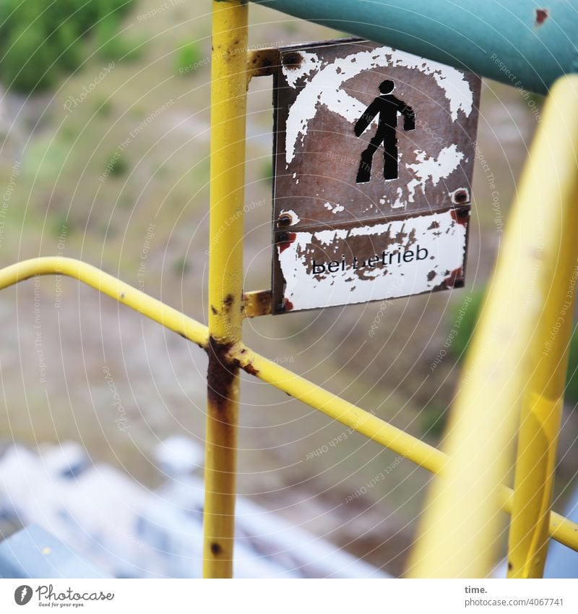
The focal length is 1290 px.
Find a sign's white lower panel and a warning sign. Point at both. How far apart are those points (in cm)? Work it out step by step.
Sign's white lower panel: at (372, 261), depth ≈ 139.0 cm
Warning sign: at (370, 173), depth ≈ 134.6 cm
Difference in the image plane ≈ 9.0 cm
Depth difference = 139.0 − 134.6 = 4.4 cm
Straight-line distance = √(difference in the image plane² + depth difference²) = √(9.0² + 4.4²) = 10.0 cm
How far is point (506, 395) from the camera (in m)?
0.941
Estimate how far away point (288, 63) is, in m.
1.259
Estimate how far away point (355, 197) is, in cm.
135.2
